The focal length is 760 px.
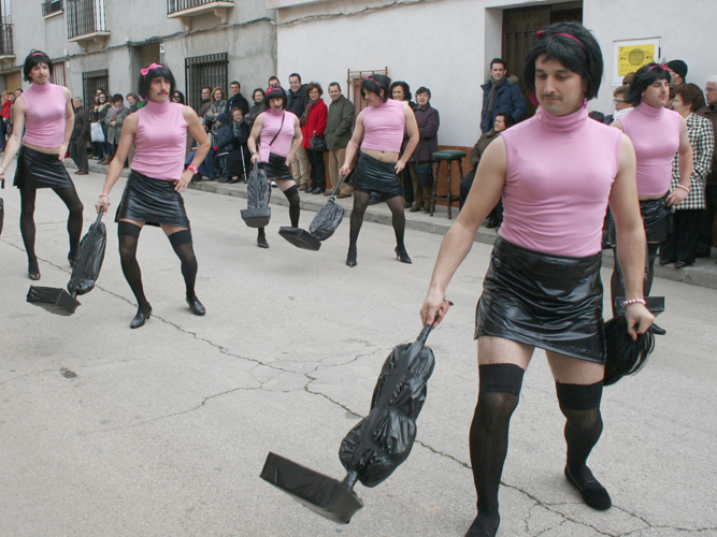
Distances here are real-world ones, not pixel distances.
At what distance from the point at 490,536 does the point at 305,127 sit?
11.5 m

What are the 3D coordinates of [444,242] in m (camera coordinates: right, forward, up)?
(0.31, 2.74, 0.09)

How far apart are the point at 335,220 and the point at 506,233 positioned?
4672mm

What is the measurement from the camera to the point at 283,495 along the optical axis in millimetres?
3092

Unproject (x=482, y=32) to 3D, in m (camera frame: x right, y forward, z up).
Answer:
(1.80, 11.12, 3.44)

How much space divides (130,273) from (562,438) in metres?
3.19

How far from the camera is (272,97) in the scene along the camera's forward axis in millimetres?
8303

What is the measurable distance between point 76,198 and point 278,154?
2.47 meters

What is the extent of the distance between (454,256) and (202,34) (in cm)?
1695

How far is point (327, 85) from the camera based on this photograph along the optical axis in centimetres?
1430

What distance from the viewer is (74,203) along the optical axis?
678 cm

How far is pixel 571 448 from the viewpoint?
2.99m

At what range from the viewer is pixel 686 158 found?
5432mm

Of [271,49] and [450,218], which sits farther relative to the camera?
[271,49]

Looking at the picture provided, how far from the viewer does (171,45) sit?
19421 mm

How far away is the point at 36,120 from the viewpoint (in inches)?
256

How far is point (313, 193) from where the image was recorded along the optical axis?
1374 cm

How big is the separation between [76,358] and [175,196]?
1.41m

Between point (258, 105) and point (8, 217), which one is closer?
point (8, 217)

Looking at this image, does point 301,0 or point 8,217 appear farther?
point 301,0

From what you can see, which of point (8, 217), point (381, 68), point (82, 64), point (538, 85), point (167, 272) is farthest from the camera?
point (82, 64)

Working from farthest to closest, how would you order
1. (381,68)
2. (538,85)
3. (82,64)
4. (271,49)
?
(82,64)
(271,49)
(381,68)
(538,85)

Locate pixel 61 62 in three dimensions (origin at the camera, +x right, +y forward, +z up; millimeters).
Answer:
(-10060, 25548, 6981)
